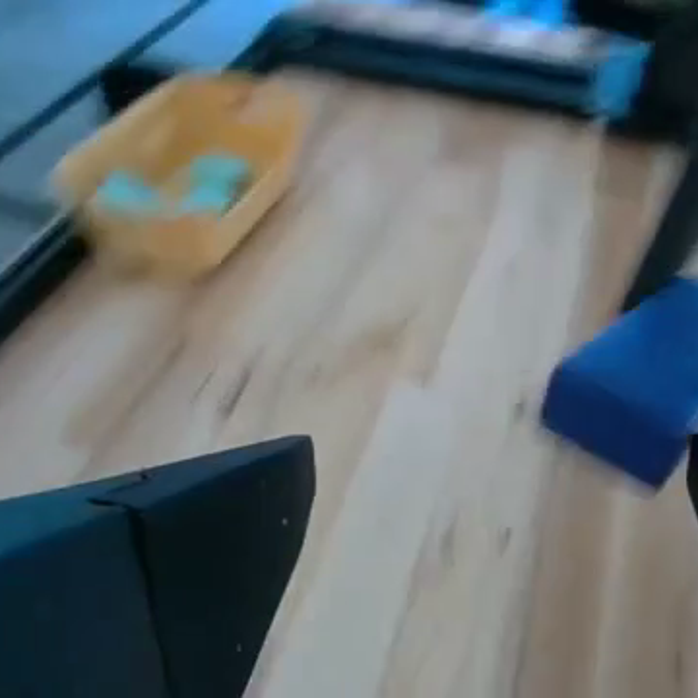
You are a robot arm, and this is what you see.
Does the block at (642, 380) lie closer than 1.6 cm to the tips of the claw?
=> No.
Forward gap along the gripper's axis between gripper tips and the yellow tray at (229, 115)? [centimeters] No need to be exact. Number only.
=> 40
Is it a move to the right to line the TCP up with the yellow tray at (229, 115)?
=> No.
